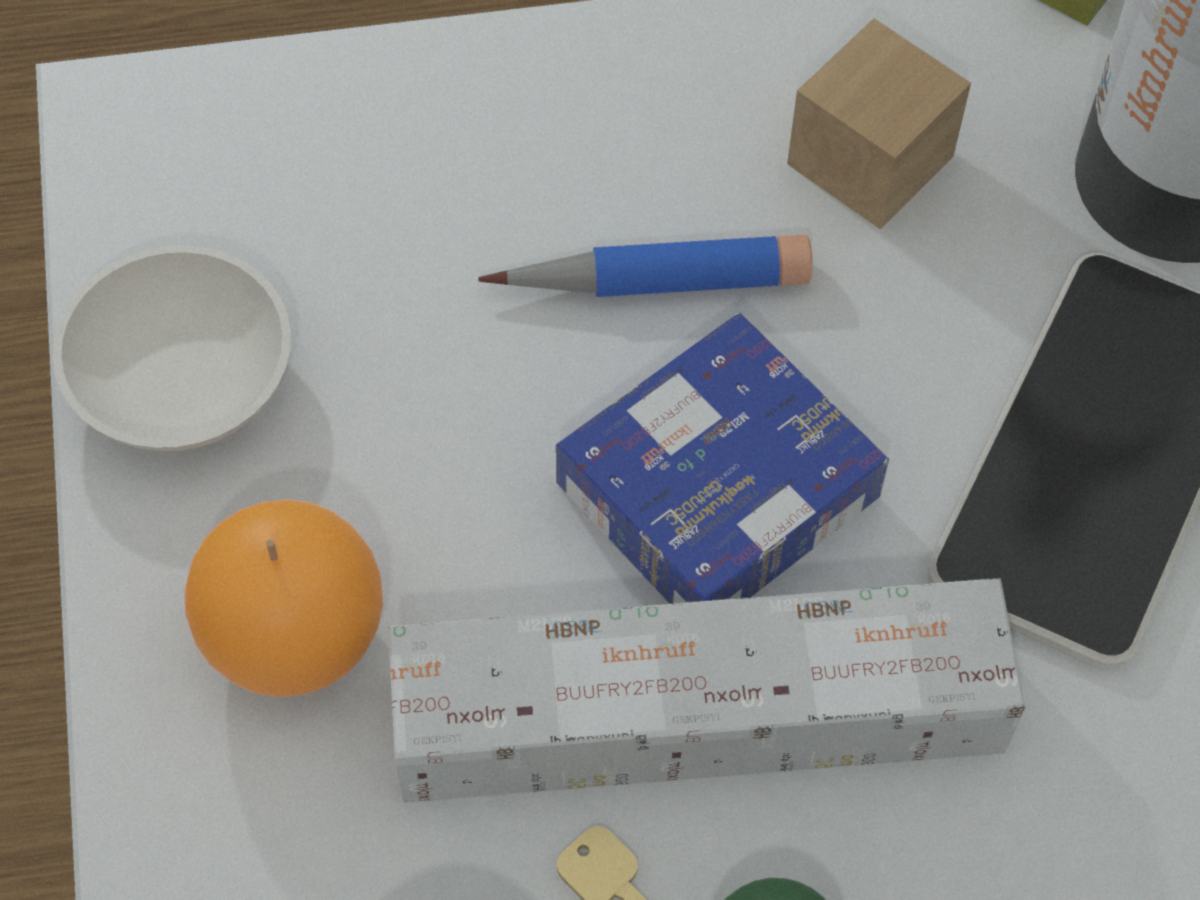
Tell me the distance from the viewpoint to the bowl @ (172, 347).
32.3 in, roughly.
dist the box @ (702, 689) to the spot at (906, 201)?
It's about 9.1 in.
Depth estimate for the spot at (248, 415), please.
The camera is 30.8 in from the spot at (248, 415).
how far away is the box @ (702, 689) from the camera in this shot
The box @ (702, 689) sits about 28.3 in away.
